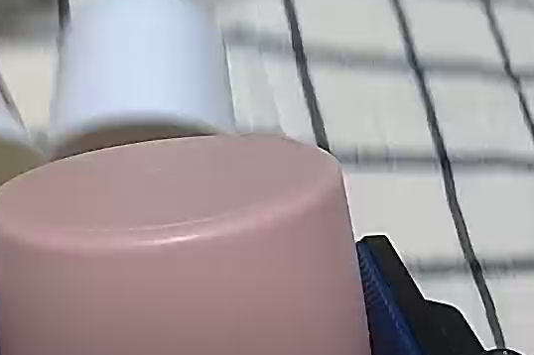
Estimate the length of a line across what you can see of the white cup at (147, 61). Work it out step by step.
Real size ≈ 5.8 cm
Edges: (58, 75), (224, 50)
Size in pixels = √((224 - 58)² + (75 - 50)²) = 168 px
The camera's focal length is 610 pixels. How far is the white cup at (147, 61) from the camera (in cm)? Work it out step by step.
Depth = focal length · real size / size in pixels = 610 · 5.8 / 168 = 21.1 cm
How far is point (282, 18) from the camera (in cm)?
29.2
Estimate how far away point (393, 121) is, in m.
0.27
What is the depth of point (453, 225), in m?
0.24
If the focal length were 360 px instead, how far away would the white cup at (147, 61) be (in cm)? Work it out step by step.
Depth = focal length · real size / size in pixels = 360 · 5.8 / 168 = 12.4 cm
